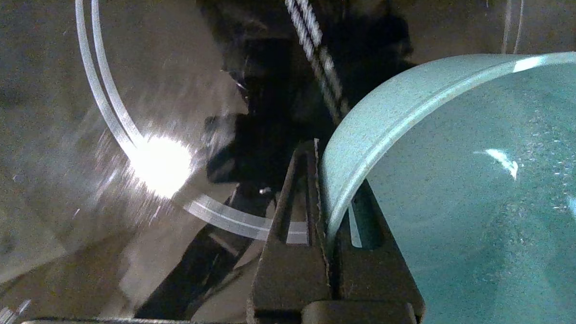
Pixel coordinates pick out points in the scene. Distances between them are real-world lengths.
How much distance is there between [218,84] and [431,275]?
0.163 metres

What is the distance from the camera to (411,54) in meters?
0.182

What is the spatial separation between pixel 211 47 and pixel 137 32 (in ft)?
0.138

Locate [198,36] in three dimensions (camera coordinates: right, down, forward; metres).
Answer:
(-0.050, -0.070, 0.175)

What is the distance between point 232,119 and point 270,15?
0.203 feet

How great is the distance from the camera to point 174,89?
18.1 centimetres

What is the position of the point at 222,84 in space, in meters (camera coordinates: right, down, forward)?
(-0.038, -0.045, 0.181)

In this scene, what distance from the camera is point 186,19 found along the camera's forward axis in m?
0.172

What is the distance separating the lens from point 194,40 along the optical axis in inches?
6.90

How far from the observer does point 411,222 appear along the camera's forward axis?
0.586 feet

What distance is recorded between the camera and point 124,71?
0.179 m

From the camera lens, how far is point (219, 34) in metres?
0.175

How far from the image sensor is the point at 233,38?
175mm

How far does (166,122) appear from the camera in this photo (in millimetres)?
184

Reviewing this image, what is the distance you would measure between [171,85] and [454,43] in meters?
0.167

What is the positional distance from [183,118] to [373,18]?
0.403 ft

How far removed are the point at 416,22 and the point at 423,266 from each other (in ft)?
0.458

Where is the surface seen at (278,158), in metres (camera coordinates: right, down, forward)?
(-0.006, -0.002, 0.192)
